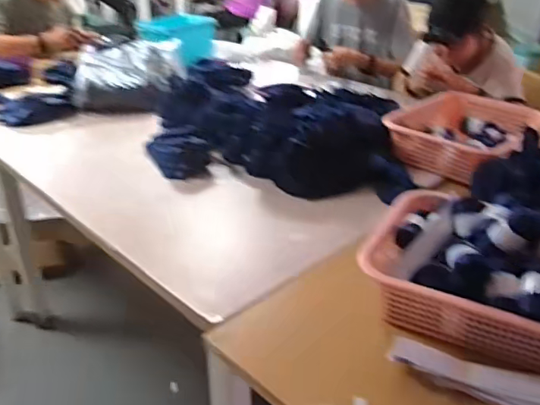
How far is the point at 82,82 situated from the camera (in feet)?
5.247

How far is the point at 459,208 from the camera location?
0.839 meters

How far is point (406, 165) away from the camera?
1202 mm

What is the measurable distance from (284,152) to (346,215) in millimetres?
201

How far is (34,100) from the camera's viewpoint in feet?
5.324

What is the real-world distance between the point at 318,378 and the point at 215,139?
774 millimetres

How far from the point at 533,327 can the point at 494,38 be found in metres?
1.145

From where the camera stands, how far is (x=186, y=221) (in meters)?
1.181

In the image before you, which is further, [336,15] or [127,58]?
[336,15]

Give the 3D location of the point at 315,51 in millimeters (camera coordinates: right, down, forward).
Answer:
(183, -596, 2023)

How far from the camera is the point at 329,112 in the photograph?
46.91 inches

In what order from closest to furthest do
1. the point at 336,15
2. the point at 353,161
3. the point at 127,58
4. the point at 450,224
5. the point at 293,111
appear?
the point at 450,224 → the point at 353,161 → the point at 293,111 → the point at 127,58 → the point at 336,15

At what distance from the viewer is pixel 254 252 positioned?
1.126 metres

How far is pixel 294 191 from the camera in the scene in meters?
1.159

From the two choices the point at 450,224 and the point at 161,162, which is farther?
the point at 161,162

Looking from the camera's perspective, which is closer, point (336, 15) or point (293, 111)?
point (293, 111)

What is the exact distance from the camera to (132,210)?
1193mm

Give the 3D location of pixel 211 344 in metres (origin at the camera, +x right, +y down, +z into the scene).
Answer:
(-0.080, 0.198, 0.735)

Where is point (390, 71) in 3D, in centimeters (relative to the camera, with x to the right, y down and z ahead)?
(45.4, -49.1, 189.7)

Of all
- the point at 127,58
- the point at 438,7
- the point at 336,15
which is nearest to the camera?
the point at 438,7

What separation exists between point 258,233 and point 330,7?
4.163 ft

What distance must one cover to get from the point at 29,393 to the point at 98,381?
0.212 m

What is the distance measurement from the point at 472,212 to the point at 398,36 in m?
1.284
